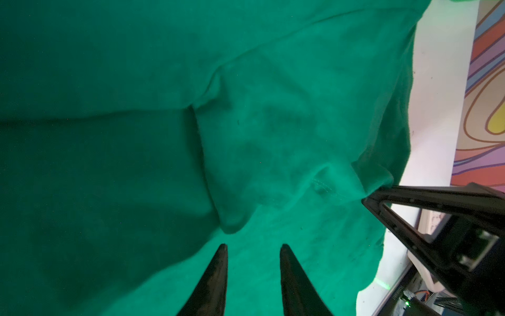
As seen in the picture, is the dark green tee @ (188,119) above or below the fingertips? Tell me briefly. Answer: In the picture, the dark green tee @ (188,119) is above the fingertips.
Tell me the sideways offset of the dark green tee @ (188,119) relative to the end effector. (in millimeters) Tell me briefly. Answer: Just about 30mm to the left.
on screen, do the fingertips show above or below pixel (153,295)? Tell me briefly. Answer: In the image, the fingertips are above pixel (153,295).
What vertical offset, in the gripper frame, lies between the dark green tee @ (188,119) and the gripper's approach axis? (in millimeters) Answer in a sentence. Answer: You need 64mm up.
